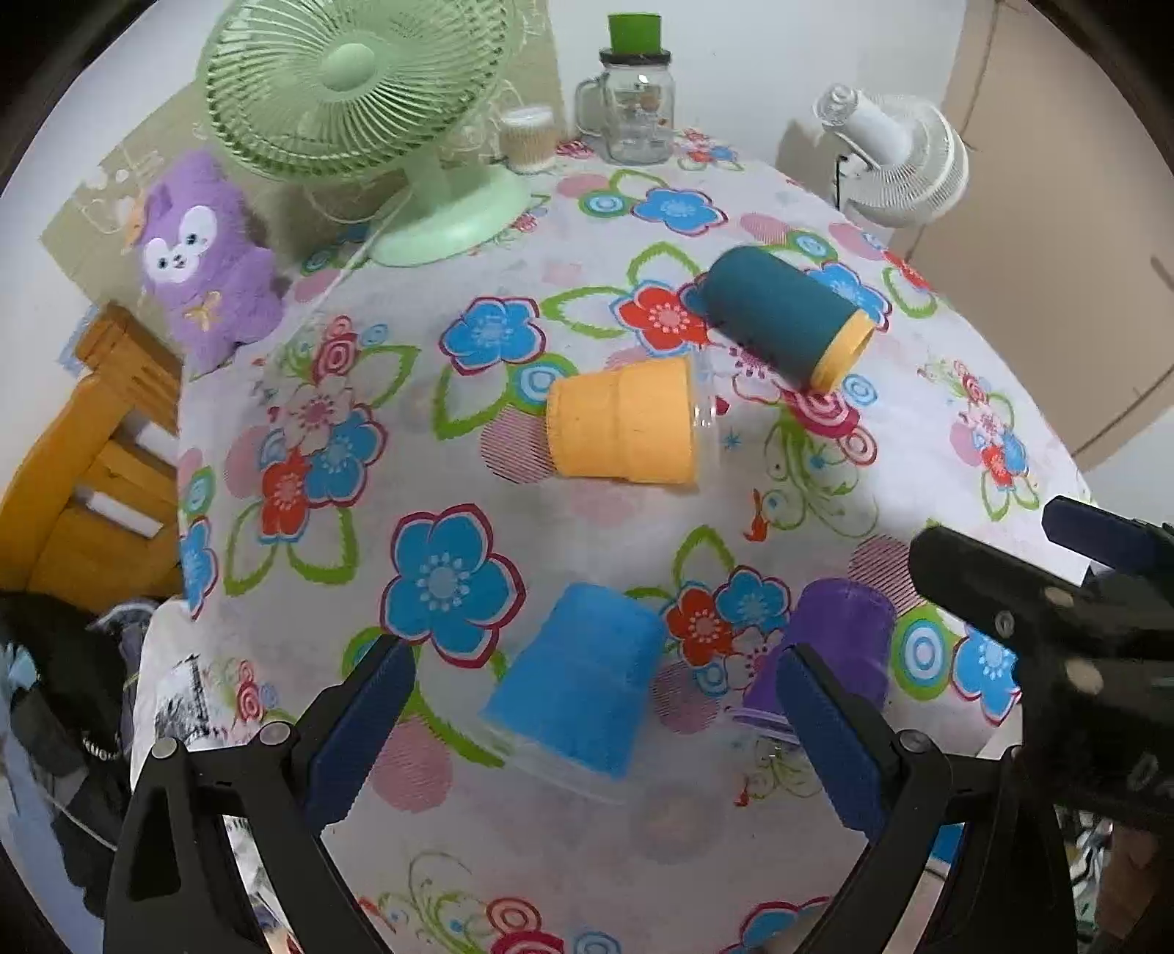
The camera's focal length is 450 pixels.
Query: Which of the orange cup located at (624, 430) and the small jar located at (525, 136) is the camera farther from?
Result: the small jar
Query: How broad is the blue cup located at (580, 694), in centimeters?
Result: 5.4 cm
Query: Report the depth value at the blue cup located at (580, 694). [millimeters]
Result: 159 mm
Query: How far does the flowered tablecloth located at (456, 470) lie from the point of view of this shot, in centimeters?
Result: 26.5 cm
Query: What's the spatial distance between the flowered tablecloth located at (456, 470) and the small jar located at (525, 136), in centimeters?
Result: 38.2 cm
